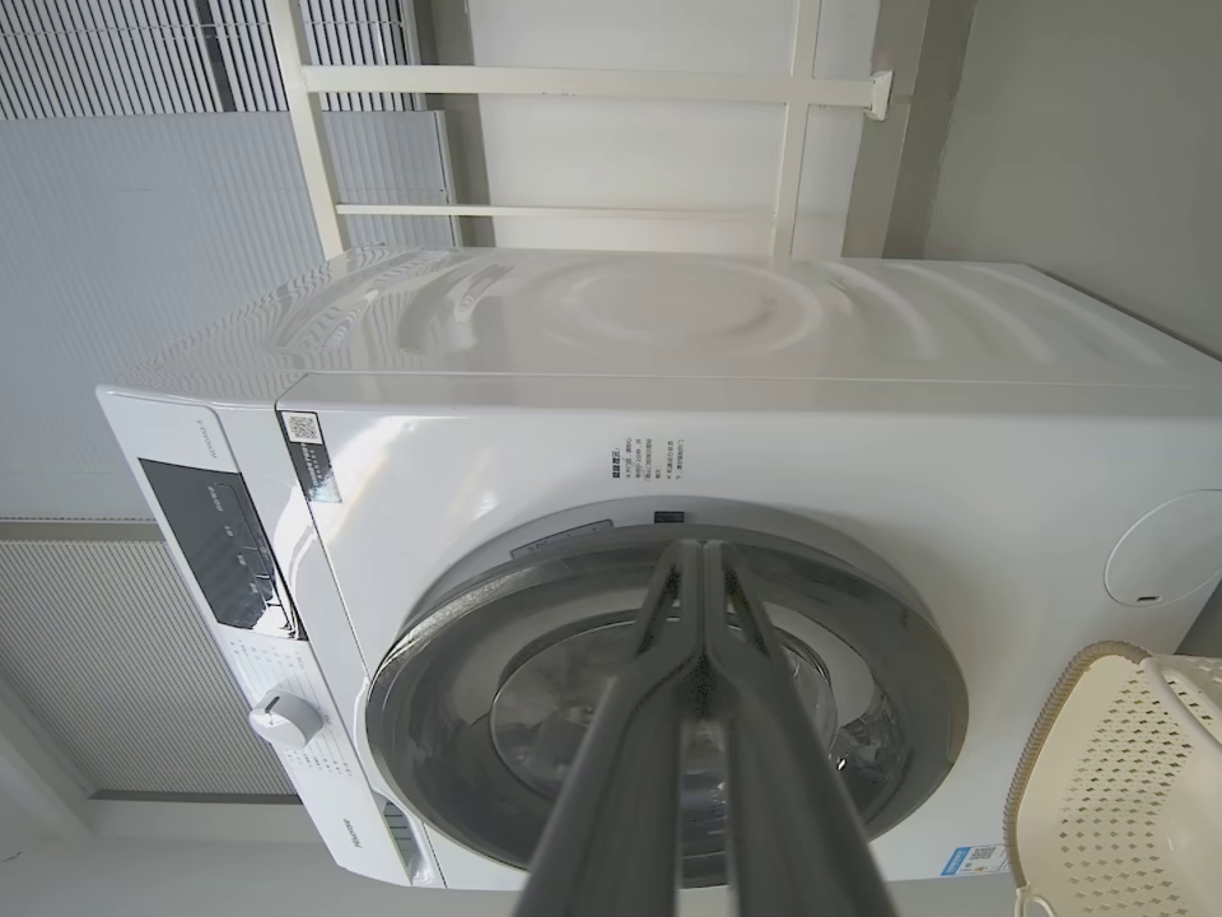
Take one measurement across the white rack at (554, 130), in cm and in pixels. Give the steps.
Physical size ≈ 72.9 cm
Endpoints: (294, 130), (806, 130)
Size in pixels = 806 - 294 = 512 px
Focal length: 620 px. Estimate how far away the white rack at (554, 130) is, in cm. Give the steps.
Depth = focal length * physical size / size in pixels = 620 * 72.9 / 512 = 88.3 cm
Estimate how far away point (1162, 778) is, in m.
0.497
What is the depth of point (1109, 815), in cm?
51.4
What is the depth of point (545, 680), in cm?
46.6
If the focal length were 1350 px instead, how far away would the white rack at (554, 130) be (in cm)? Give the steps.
Depth = focal length * physical size / size in pixels = 1350 * 72.9 / 512 = 192.2 cm
